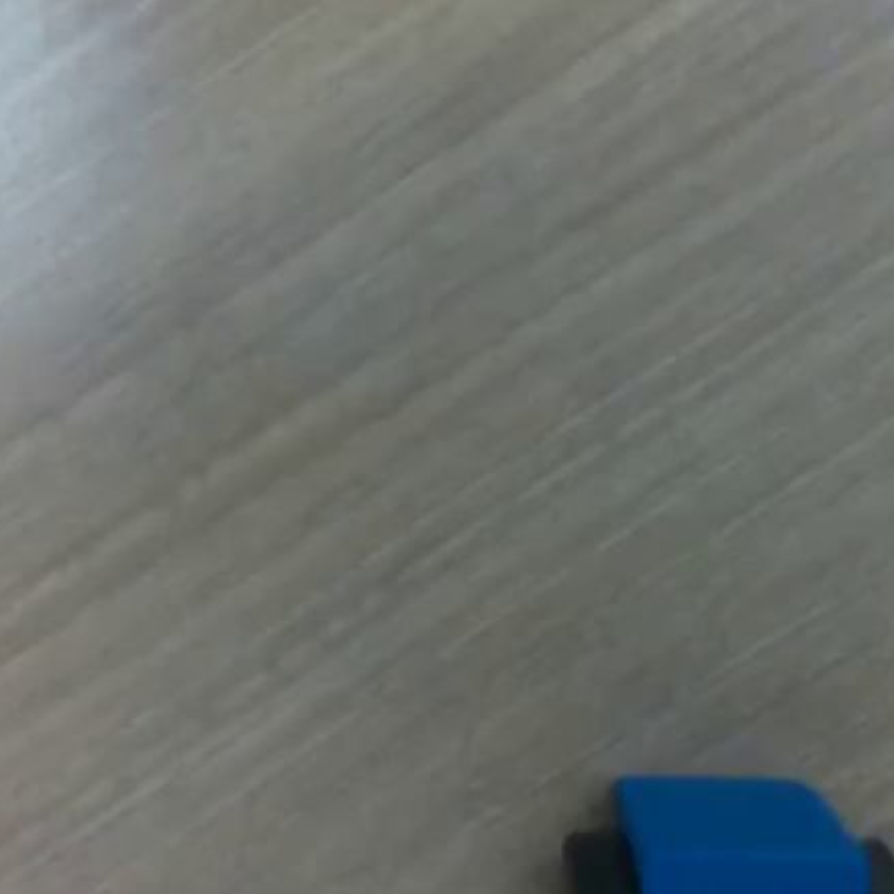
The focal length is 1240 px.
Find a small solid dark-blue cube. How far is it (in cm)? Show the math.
Position in the image: (754, 876)
Edges: (635, 870), (866, 870)
Size in pixels = 866 - 635 = 231 px
Actual size ~ 2.6 cm
Depth = focal length * actual size / size in pixels = 1240 * 2.6 / 231 = 14.0 cm
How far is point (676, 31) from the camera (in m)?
0.16
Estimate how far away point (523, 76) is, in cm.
16.0
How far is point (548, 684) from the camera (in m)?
0.17
